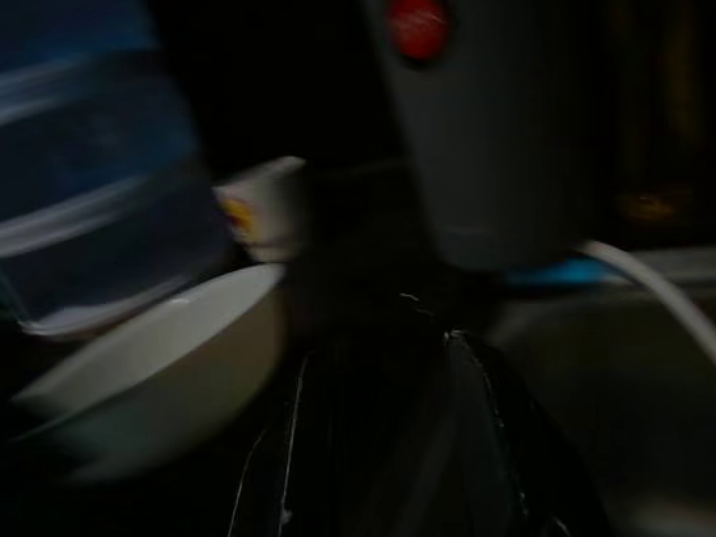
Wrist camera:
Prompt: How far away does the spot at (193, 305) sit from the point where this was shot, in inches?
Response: 13.3 inches

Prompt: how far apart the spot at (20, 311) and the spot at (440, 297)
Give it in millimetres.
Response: 406 millimetres

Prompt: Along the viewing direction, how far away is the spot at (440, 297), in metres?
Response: 0.333 metres

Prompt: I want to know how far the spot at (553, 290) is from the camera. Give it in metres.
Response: 0.348 metres

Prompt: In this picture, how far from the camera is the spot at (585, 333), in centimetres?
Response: 33.0 centimetres

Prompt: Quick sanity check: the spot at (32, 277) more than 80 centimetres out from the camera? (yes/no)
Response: no

